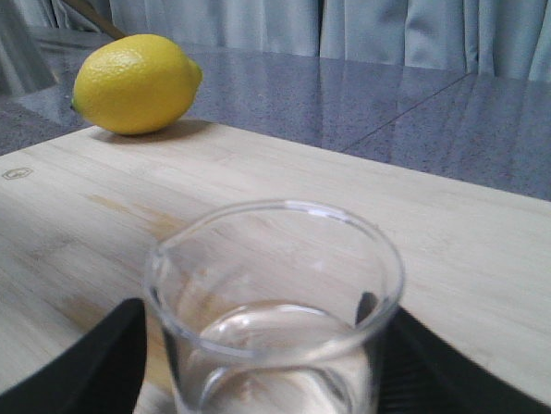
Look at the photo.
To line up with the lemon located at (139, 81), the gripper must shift left.
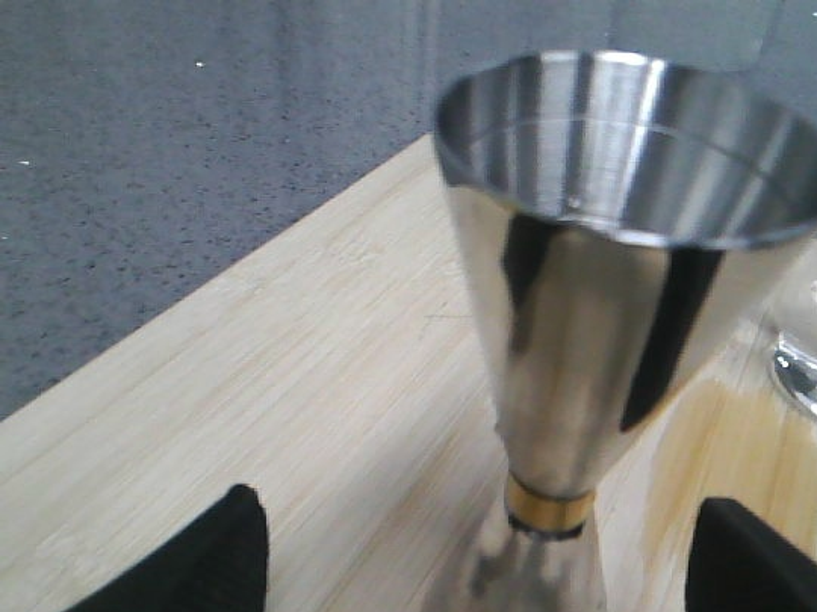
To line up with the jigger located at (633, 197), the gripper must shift right.
